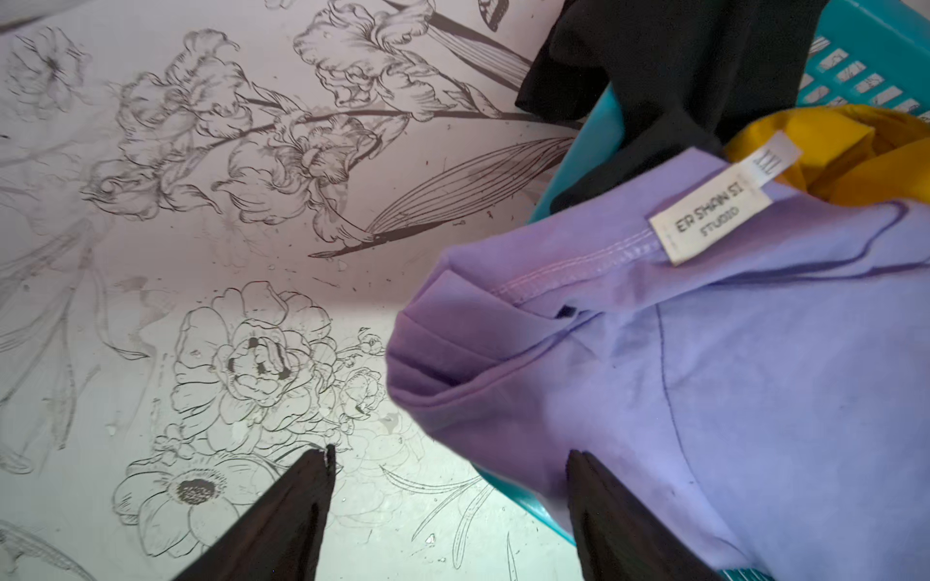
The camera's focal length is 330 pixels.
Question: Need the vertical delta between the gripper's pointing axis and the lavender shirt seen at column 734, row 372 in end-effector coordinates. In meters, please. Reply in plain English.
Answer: It's 0.015 meters up.

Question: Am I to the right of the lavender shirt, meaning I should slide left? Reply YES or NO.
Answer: NO

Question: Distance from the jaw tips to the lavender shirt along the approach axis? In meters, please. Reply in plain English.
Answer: Still 0.022 meters.

